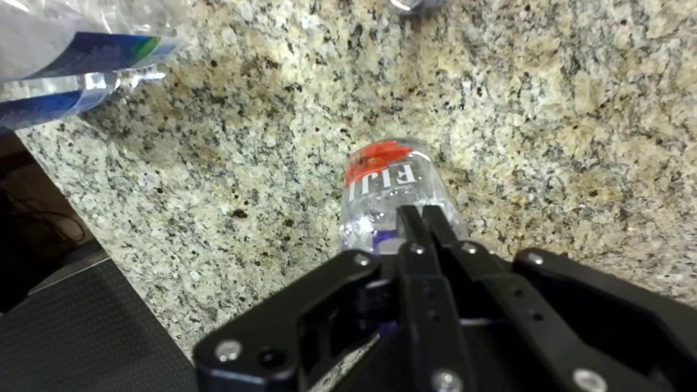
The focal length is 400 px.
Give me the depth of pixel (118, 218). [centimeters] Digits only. 34.1
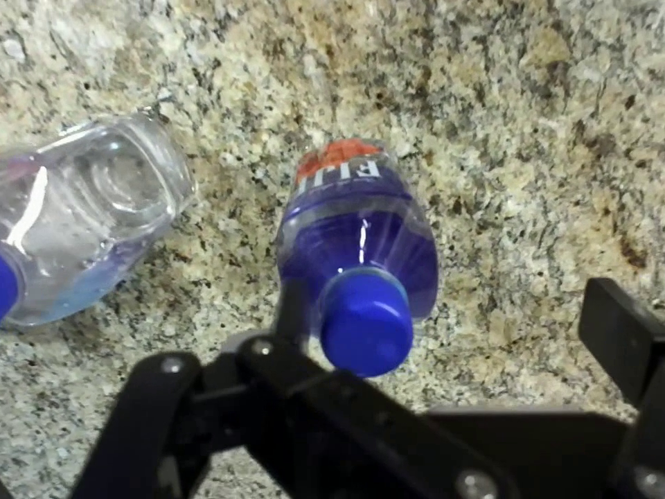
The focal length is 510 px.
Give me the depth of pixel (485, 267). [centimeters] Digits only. 34.5
